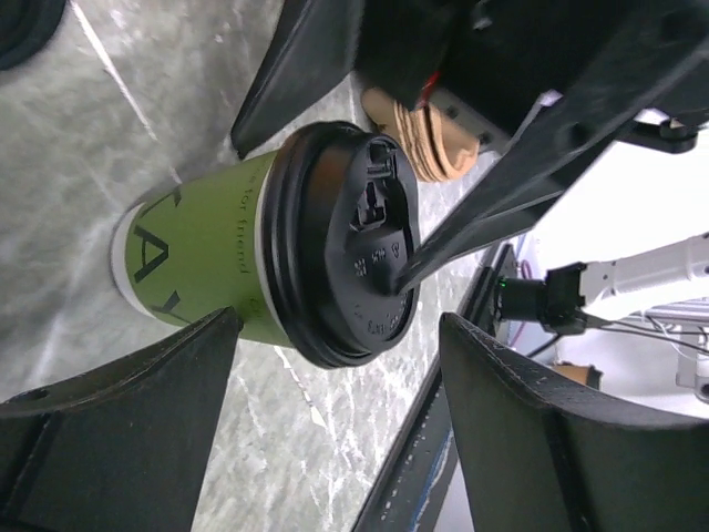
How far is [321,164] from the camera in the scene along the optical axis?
0.140 m

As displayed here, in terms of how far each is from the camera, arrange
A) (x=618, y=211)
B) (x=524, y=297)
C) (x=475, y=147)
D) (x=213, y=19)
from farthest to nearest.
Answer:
(x=618, y=211) > (x=524, y=297) > (x=475, y=147) > (x=213, y=19)

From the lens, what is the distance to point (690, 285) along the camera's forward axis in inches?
16.75

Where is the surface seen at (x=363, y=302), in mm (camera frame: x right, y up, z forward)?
(4, -11, 151)

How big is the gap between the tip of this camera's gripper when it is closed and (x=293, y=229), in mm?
35

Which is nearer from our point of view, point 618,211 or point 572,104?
point 572,104

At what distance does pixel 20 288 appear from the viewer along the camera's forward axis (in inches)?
6.64

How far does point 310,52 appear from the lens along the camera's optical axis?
0.175 meters

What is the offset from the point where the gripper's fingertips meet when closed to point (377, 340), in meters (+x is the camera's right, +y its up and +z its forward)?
(0.015, -0.009, 0.009)

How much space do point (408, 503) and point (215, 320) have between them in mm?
392

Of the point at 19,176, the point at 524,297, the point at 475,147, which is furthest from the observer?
the point at 524,297

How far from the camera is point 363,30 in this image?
193 millimetres

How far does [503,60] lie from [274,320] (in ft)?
0.417

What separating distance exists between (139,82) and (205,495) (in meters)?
0.220

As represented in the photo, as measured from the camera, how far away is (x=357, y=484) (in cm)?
36.7

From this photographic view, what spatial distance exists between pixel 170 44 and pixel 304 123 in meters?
0.102

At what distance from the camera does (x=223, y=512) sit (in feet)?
0.827

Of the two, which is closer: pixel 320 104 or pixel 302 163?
pixel 302 163

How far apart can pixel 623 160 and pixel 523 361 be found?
0.784 m

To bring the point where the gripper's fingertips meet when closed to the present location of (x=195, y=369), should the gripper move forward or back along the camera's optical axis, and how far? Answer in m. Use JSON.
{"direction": "back", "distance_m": 0.036}

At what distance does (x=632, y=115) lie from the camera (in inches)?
5.05

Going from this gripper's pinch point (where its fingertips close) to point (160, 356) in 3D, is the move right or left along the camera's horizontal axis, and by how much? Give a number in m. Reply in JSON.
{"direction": "left", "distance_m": 0.038}

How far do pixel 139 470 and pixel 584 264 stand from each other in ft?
1.863

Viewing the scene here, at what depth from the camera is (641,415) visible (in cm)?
6.4

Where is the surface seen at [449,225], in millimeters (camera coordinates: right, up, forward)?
(33, 15, 150)

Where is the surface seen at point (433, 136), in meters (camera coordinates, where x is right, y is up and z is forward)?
(0.061, 0.099, 0.326)

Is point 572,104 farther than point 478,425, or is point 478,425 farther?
point 572,104
